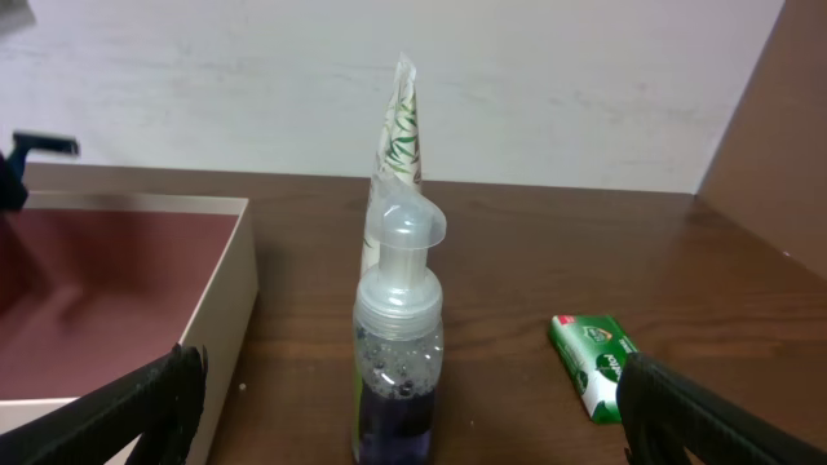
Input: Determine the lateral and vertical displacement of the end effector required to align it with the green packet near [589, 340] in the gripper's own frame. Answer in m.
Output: Right by 0.137 metres, down by 0.138 metres.
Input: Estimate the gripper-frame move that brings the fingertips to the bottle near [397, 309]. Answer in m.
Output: Left by 0.006 metres, down by 0.036 metres, forward by 0.081 metres.
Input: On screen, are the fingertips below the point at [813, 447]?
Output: No.
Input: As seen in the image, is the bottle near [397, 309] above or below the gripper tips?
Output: Above.
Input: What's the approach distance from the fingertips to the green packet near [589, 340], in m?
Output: 0.186 metres.
